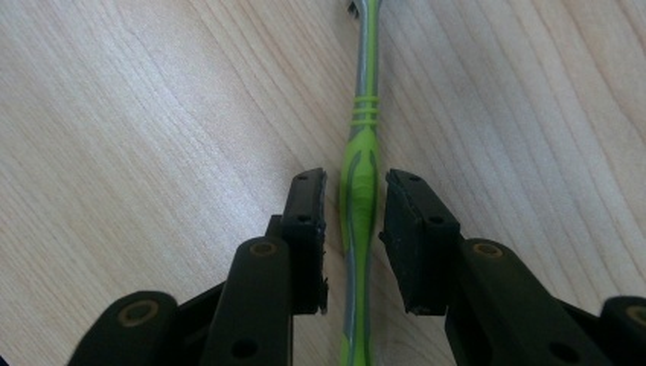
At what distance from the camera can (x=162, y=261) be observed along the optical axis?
0.121m

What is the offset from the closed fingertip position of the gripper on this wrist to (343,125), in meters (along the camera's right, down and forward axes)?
(-0.002, -0.026, 0.002)

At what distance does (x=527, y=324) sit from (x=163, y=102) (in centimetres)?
11.7

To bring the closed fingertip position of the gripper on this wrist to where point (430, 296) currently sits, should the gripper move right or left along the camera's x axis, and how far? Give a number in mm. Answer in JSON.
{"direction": "right", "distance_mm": 17}

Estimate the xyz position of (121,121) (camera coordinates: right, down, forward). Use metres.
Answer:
(-0.069, -0.021, 0.113)

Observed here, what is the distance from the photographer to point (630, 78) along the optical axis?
0.364 feet

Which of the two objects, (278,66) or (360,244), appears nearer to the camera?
(360,244)

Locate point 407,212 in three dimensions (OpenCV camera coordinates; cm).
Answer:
(2.1, 0.7, 8.0)

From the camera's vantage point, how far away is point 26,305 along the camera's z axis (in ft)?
0.402

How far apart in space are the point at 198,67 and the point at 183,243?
0.062 metres

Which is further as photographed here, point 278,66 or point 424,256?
point 278,66

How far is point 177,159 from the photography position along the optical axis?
115 mm

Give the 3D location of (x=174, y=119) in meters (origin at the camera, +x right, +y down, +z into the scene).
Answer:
(-0.051, -0.022, 0.113)

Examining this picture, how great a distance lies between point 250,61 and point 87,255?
9.2 centimetres

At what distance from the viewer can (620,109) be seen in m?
0.112

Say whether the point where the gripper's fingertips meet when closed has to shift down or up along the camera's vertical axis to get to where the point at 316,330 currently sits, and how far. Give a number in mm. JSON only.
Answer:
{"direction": "down", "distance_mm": 49}

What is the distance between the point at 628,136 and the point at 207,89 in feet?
0.477

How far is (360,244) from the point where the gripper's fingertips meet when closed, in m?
0.024

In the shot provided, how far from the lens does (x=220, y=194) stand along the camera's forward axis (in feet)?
0.385

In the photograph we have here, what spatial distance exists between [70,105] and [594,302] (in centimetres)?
20.1

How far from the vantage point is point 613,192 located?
0.117 m

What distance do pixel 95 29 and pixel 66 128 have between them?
0.035 m

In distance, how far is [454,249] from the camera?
74mm

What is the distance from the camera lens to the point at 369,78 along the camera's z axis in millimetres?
95

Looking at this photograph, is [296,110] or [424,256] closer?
[424,256]
